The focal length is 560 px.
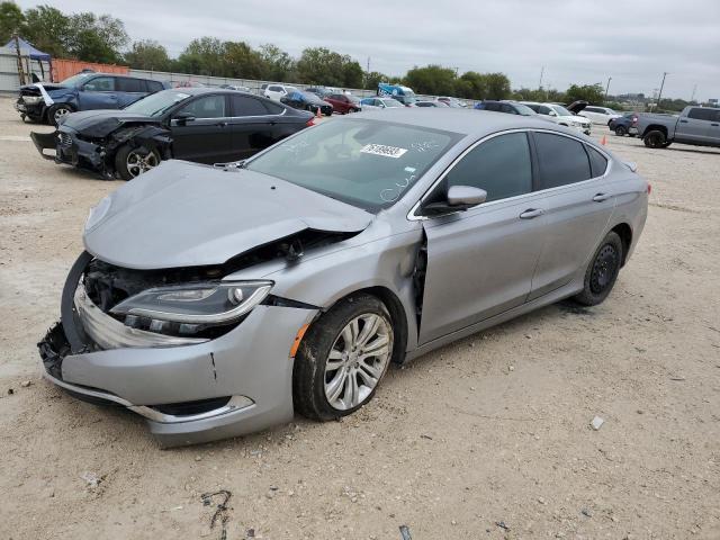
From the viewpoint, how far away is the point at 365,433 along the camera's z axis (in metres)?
3.00

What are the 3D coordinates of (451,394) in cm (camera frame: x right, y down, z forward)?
(56, 77, 347)

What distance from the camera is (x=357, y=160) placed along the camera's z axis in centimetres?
367

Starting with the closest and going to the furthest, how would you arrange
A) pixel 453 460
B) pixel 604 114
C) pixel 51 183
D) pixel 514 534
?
pixel 514 534, pixel 453 460, pixel 51 183, pixel 604 114

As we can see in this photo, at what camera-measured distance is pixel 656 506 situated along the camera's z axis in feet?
8.71

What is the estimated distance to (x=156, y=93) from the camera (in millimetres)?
9781

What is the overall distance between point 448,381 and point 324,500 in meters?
1.36

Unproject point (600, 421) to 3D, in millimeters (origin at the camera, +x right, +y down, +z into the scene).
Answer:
(1416, 892, 3320)

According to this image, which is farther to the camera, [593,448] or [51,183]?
[51,183]

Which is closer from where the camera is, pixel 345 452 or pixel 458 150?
pixel 345 452

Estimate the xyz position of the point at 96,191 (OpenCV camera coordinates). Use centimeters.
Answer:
(-379, -112, 809)

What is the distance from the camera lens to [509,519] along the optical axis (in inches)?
98.5

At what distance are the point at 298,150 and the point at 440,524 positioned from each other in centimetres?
266

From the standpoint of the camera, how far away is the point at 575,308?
16.5 feet

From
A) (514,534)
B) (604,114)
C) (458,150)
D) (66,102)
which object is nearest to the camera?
(514,534)

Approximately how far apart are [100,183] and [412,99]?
119 feet

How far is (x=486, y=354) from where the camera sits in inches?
158

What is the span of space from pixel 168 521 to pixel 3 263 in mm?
3722

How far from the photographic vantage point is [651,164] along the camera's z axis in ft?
57.7

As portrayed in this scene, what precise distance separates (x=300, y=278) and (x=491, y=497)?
4.44ft

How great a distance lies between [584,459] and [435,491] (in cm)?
89

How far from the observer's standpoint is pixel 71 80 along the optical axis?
645 inches
